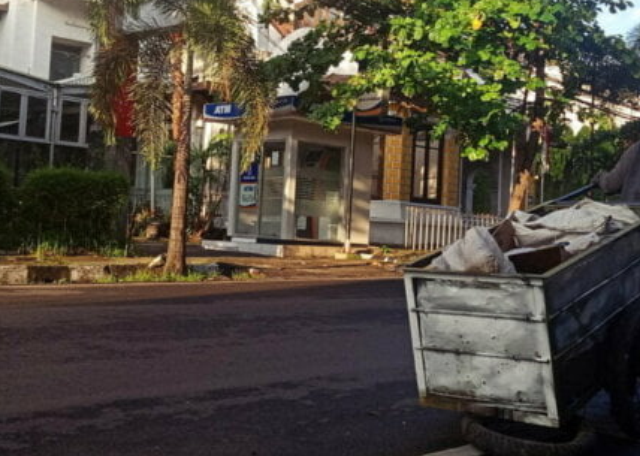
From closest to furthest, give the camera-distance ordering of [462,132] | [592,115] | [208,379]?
[208,379]
[462,132]
[592,115]

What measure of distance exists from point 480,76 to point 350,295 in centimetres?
608

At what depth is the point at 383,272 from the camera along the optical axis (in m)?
16.7

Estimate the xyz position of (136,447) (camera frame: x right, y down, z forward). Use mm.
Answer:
(-855, 1021, 4118)

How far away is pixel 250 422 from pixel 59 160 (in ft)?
60.7

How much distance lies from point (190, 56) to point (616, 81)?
34.0ft

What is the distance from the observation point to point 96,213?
48.3 feet

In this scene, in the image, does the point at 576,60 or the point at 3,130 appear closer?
the point at 576,60

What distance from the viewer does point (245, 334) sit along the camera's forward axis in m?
7.67

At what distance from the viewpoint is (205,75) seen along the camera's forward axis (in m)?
12.9

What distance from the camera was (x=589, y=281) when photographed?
3.90 m

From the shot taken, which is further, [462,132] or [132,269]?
[462,132]

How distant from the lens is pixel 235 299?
10.4 m

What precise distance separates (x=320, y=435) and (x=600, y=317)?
1491 millimetres

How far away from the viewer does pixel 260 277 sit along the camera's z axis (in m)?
14.4

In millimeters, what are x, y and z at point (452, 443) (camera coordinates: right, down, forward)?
(651, 1053, 4310)

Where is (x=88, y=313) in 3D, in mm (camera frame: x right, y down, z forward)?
(-2298, 840, 8675)

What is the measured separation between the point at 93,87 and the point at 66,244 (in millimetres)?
3003

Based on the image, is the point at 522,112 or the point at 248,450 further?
the point at 522,112

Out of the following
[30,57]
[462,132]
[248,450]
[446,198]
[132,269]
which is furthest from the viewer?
[30,57]

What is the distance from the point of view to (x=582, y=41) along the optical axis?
15810 mm

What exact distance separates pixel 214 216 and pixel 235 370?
17.4 metres

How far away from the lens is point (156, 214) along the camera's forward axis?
23.4 meters
